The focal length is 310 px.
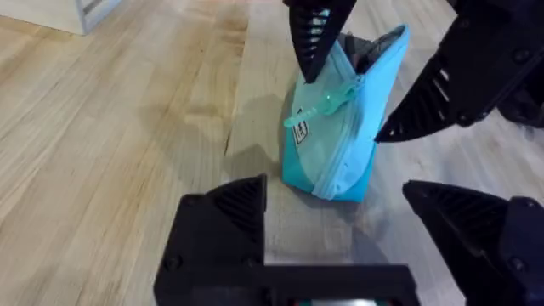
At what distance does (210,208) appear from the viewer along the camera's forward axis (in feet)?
0.403

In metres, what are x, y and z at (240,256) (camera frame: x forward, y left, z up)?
(0.101, 0.010, -0.033)

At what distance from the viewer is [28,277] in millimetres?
193

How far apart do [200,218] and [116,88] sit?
0.822 ft

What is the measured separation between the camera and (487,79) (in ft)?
0.509

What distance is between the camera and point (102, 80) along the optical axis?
0.316 metres

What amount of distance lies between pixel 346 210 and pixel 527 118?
35.4cm

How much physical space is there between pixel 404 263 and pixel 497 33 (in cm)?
18.2

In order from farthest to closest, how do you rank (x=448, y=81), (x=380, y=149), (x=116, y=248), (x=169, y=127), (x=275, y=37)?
1. (x=275, y=37)
2. (x=380, y=149)
3. (x=169, y=127)
4. (x=116, y=248)
5. (x=448, y=81)

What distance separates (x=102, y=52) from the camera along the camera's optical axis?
0.343m

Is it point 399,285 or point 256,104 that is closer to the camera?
point 399,285

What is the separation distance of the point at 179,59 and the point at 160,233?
220 millimetres

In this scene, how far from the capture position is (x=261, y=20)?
46.9cm

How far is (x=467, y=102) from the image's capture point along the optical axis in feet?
0.536

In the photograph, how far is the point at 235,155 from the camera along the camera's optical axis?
289mm

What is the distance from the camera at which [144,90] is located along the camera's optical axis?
319 mm

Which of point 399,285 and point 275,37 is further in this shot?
point 275,37

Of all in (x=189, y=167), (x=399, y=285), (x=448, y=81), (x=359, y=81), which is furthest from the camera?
(x=189, y=167)

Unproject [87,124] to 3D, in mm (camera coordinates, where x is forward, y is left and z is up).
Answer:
(277, 162, 28)

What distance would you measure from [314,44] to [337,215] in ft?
0.473

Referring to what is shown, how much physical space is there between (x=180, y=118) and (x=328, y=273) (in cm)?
25.2

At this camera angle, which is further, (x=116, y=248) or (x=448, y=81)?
(x=116, y=248)

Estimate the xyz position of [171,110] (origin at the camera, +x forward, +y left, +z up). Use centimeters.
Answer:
(30.9, 9.8, 4.6)
